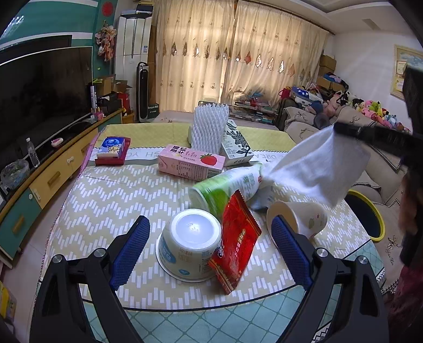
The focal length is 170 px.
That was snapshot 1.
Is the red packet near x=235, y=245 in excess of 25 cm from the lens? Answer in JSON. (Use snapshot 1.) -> {"value": false}
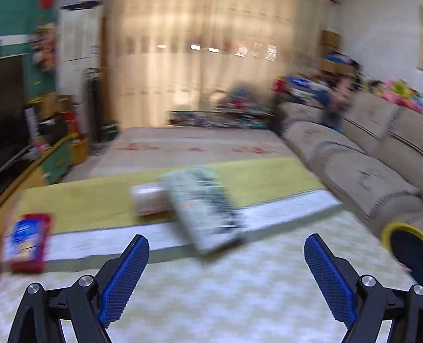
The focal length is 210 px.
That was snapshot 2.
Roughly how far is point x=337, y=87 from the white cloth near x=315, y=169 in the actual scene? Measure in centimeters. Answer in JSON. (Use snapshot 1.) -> {"value_cm": 264}
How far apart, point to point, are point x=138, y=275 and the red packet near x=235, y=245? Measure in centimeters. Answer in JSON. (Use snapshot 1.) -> {"value_cm": 13}
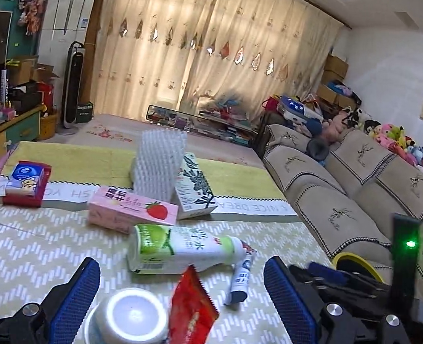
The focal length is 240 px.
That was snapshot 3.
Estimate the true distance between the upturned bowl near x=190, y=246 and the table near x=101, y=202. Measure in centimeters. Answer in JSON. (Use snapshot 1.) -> {"value_cm": 18}
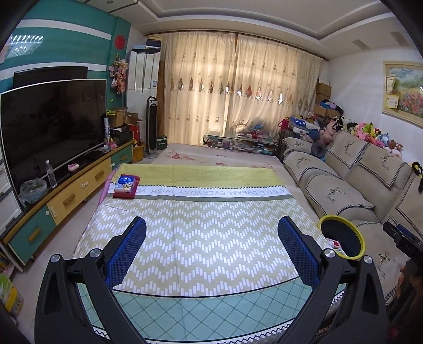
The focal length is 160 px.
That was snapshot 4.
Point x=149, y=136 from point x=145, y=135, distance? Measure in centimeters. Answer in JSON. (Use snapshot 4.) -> {"value_cm": 9}
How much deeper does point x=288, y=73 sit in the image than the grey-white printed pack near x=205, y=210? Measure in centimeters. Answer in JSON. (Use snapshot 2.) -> {"value_cm": 224}
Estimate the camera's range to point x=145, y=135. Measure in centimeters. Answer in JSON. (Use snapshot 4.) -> {"value_cm": 243}
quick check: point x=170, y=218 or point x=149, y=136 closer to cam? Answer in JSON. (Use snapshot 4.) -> {"value": "point x=170, y=218"}
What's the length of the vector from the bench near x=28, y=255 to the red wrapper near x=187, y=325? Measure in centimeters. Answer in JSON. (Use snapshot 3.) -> {"value_cm": 21}
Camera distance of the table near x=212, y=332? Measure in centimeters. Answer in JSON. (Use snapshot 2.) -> {"value_cm": 16}
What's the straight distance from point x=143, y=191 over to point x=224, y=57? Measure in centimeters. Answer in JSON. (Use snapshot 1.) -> {"value_cm": 281}
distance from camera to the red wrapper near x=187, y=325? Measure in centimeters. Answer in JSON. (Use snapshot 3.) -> {"value_cm": 19}
